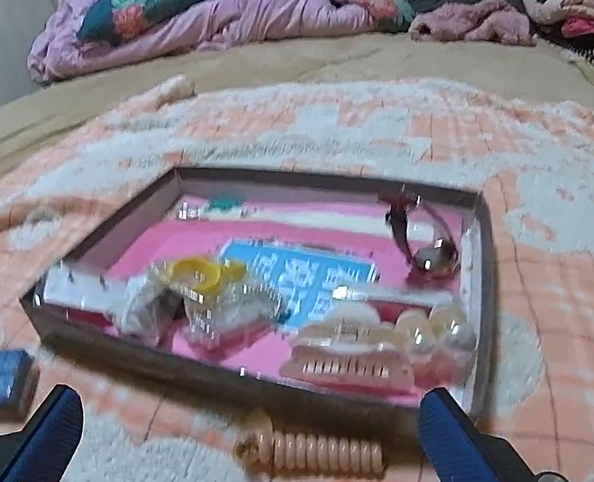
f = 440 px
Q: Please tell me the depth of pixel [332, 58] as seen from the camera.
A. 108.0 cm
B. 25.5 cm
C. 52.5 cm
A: A.
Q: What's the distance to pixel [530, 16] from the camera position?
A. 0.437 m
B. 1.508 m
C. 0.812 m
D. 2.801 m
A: B.
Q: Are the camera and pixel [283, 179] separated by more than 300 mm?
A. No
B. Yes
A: B.
